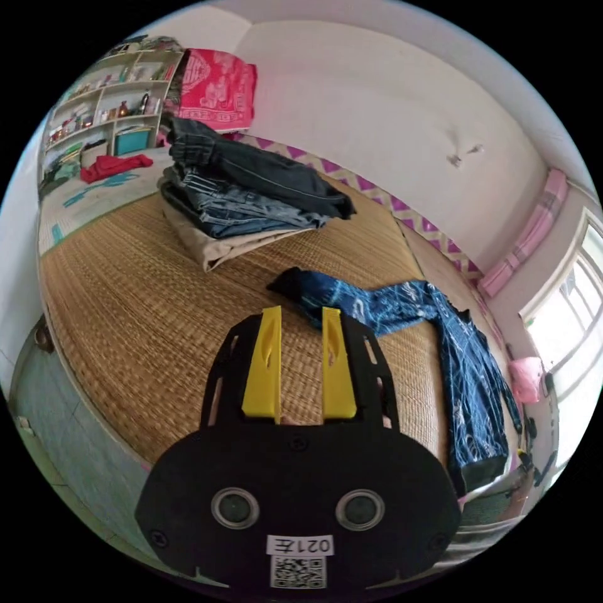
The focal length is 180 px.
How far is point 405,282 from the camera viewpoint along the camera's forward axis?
1.693 feet

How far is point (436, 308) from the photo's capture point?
48.0 centimetres
